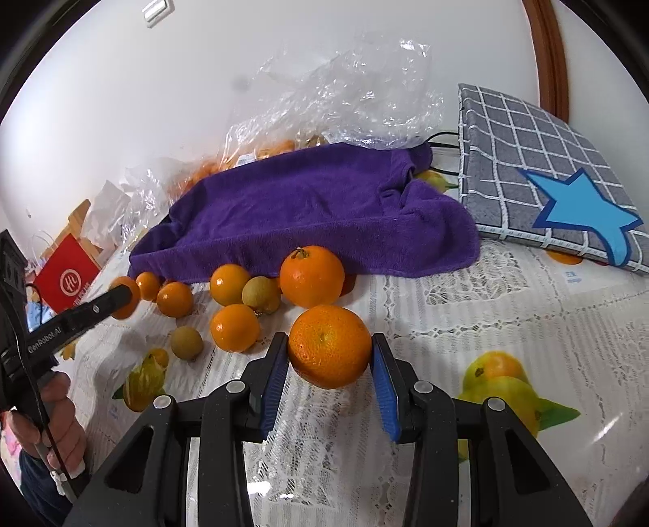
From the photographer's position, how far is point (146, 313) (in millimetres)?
215

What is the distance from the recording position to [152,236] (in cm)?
27.5

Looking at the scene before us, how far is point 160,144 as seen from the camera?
0.491 m

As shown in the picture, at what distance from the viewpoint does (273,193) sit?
312 mm

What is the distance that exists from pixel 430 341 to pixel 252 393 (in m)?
0.101

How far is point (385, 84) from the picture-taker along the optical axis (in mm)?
265

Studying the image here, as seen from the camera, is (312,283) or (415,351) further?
(312,283)

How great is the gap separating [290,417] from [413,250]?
0.417 feet

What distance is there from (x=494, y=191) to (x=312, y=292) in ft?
0.609

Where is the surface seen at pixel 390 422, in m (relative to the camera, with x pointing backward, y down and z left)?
(-0.067, 0.046, -0.019)

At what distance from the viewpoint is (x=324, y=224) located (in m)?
0.169

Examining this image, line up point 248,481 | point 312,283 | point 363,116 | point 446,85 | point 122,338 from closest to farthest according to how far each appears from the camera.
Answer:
point 248,481 → point 312,283 → point 122,338 → point 363,116 → point 446,85

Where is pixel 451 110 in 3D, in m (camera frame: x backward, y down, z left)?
(-0.380, -0.337, -0.248)

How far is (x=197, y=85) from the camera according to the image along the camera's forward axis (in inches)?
15.13

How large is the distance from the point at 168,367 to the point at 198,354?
0.107ft

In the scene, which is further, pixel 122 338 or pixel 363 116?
pixel 363 116

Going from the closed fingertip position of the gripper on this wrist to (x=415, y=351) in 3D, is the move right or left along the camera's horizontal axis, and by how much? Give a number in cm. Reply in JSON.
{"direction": "right", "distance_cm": 4.7}

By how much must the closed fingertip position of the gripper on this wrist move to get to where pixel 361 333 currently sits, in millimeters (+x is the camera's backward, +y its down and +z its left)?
(22, -11, -13)

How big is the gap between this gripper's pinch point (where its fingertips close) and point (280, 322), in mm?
54

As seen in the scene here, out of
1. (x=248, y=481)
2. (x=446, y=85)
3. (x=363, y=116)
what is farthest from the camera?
(x=446, y=85)

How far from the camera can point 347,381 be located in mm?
103

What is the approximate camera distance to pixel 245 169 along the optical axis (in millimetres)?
354

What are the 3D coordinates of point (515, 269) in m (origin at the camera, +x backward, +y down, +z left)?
(-0.143, -0.005, -0.133)

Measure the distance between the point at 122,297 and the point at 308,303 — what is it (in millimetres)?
158

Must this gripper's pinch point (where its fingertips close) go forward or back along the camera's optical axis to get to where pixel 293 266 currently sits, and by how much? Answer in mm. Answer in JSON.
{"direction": "forward", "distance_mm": 26}

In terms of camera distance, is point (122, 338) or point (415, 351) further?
point (122, 338)

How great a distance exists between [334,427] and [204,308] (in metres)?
0.151
